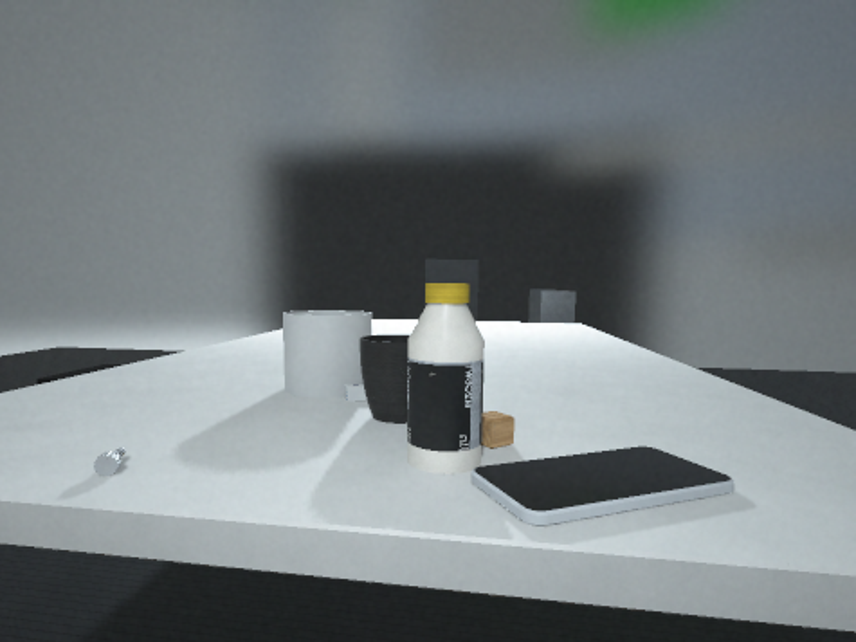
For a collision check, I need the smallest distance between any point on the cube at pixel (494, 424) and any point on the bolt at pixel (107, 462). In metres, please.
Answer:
0.249 m
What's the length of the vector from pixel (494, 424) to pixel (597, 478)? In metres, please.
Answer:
0.093 m
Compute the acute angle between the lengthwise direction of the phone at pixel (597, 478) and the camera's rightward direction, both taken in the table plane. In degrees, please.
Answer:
23°
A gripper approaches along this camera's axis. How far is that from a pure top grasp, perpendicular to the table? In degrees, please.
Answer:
86°
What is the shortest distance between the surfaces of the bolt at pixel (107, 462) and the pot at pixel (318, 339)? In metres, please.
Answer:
0.225 m
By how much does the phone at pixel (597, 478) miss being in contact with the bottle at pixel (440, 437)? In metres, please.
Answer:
0.011 m
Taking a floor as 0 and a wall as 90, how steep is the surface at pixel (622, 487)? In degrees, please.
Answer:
1°
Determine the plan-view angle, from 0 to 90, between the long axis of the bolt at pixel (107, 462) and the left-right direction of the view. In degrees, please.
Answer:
76°
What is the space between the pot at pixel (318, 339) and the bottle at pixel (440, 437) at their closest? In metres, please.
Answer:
0.194 m
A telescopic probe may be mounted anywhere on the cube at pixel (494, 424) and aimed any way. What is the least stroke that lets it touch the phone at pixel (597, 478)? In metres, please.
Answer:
0.047 m
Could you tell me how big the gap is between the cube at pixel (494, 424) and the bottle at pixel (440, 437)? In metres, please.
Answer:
0.019 m
